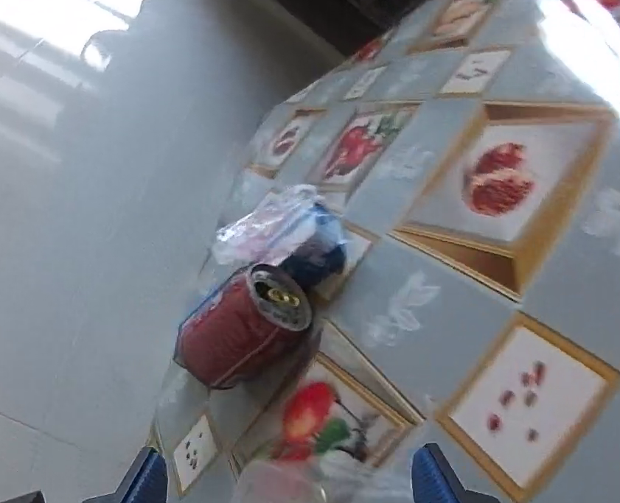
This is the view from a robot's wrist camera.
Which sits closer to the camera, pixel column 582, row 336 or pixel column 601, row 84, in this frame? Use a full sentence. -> Between pixel column 582, row 336 and pixel column 601, row 84, the one that comes first in depth is pixel column 582, row 336.
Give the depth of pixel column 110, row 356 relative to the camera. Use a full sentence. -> The camera sees pixel column 110, row 356 at a depth of 48.4 centimetres.
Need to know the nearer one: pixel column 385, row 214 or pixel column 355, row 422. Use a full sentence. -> Looking at pixel column 385, row 214 and pixel column 355, row 422, what sits nearer the lens is pixel column 355, row 422.
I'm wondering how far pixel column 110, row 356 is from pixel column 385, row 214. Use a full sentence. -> The distance separating pixel column 385, row 214 and pixel column 110, row 356 is roughly 35.5 centimetres.
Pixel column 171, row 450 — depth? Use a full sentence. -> The z-distance from the camera to pixel column 171, row 450 is 39.0 centimetres.
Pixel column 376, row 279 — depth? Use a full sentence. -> The distance between the lens and pixel column 376, row 279 is 30.2 centimetres.
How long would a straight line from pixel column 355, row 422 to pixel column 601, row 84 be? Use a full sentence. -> Pixel column 355, row 422 and pixel column 601, row 84 are 25.8 centimetres apart.
